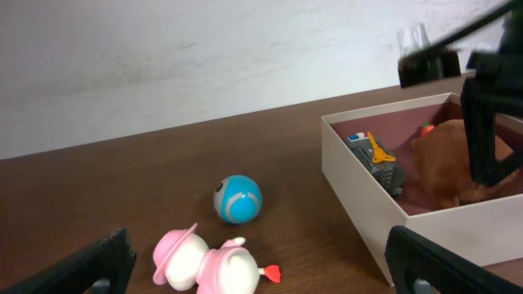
[request] Is 0.1 m forward too short, in the sense that the gripper's fingertips would stop short of the brown plush? Answer yes or no.
[reply] Yes
[request] What horizontal direction, left or right, takes the blue ball to the brown plush in this picture?
[reply] Right
[request] As seen in the frame, should the brown plush be carried up or down to reach the blue ball?
[reply] Down
